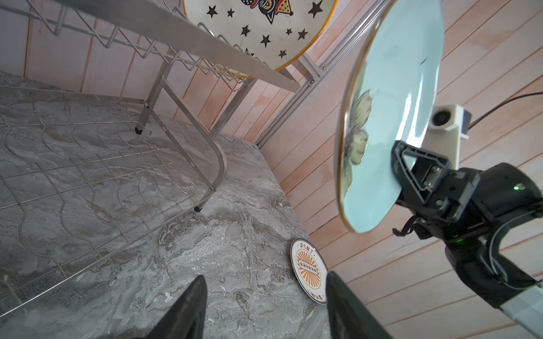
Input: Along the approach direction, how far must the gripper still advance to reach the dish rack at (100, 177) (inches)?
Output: Close to 9.3 inches.
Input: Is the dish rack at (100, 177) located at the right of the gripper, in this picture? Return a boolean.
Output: false
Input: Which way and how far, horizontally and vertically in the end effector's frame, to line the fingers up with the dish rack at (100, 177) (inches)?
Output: Move 11.6 inches to the left and 2.7 inches down.
